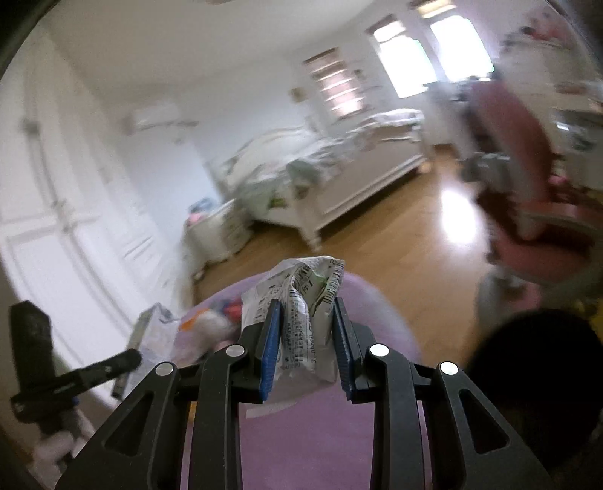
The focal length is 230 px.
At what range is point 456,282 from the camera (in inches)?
36.79

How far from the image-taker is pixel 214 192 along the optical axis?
322.2 cm

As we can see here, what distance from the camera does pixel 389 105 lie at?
315.4 centimetres

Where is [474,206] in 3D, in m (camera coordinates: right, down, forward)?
(1.247, -0.326, 1.339)

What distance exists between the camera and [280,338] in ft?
0.35

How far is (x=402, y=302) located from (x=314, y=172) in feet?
3.73

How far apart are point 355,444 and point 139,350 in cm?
21.7

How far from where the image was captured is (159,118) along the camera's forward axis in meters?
2.36

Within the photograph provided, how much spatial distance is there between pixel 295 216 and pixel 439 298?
1.25 m

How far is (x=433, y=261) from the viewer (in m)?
1.13

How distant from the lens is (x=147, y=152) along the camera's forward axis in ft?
7.53

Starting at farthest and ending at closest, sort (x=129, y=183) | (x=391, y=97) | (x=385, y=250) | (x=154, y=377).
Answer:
(x=391, y=97)
(x=129, y=183)
(x=385, y=250)
(x=154, y=377)

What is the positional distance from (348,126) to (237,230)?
2.71m

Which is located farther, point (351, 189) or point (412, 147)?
point (412, 147)

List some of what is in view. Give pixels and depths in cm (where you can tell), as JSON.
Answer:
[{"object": "crumpled white wrapper", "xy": [301, 301], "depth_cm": 11.6}, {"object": "pink chair", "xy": [527, 211]}]

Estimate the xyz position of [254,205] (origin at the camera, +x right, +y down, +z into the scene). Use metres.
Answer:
(-0.597, -0.565, 2.811)

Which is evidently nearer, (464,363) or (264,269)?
(464,363)

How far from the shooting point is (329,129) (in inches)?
151.35
